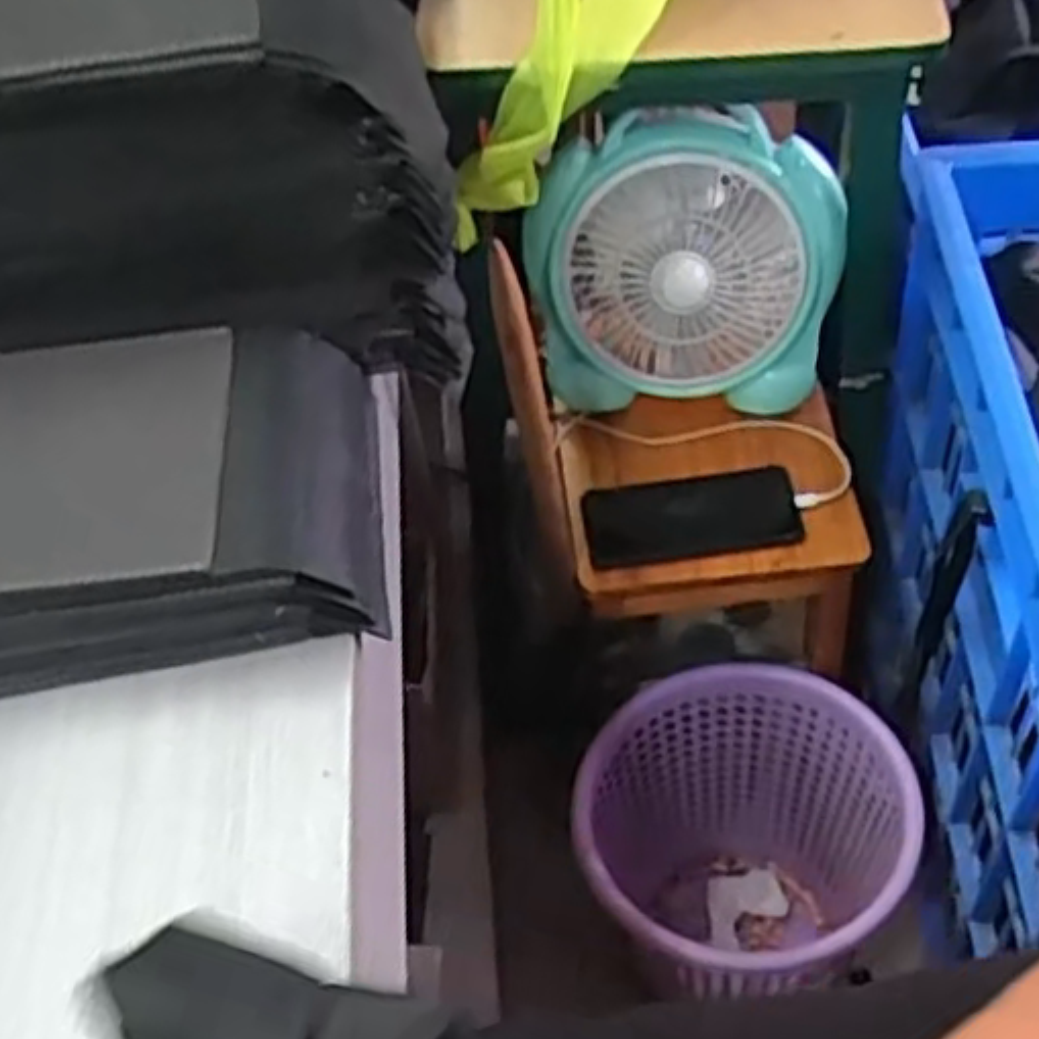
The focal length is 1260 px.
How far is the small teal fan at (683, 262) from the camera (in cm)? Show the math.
Endpoints: (521, 256), (846, 256)
Physical size ≈ 25.7 cm
Size in pixels = 846 − 521 = 325 px
Distance = focal length × physical size ÷ size in pixels = 1260 × 25.7 ÷ 325 = 99.6 cm
